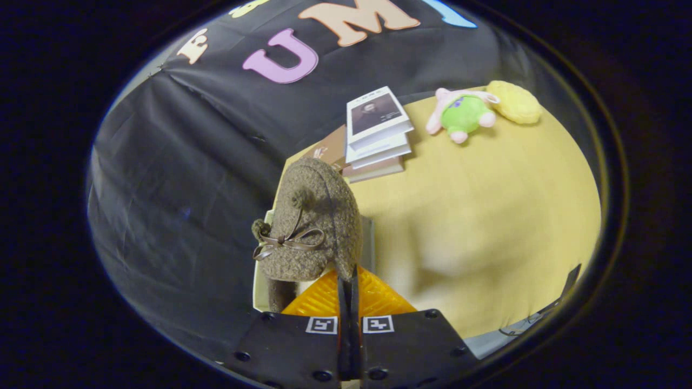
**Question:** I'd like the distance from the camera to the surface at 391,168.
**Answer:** 42.8 centimeters

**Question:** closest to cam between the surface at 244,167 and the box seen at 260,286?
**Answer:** the box seen at 260,286

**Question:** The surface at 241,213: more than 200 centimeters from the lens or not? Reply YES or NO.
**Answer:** NO

